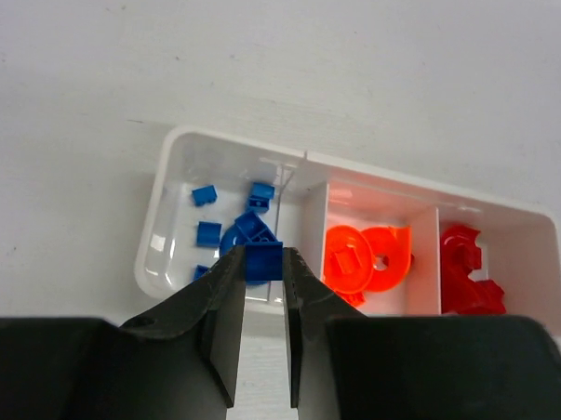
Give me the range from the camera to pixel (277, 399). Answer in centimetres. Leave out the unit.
23.8

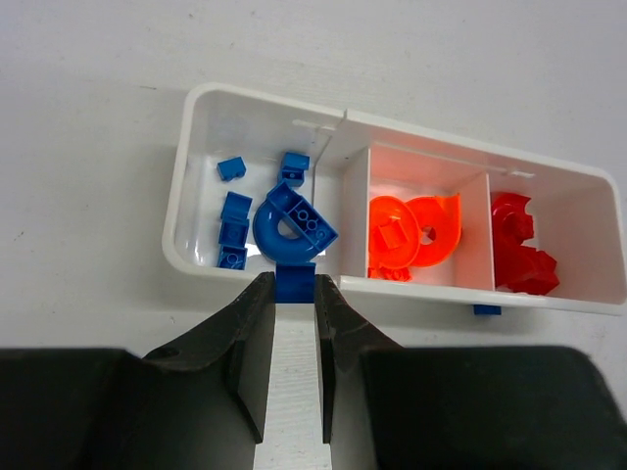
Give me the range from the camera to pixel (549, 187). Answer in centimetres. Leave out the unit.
27.6

